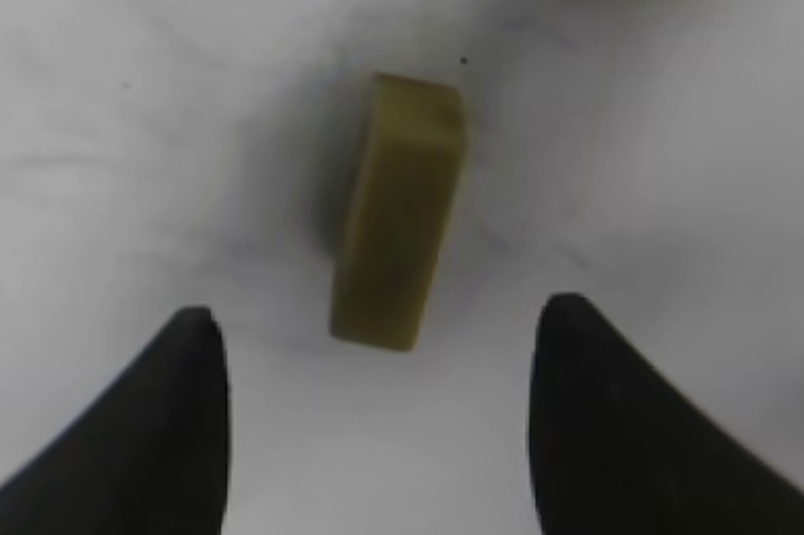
the small olive-tan eraser size along longest axis:
4 cm
camera-to-small olive-tan eraser distance:
13 cm
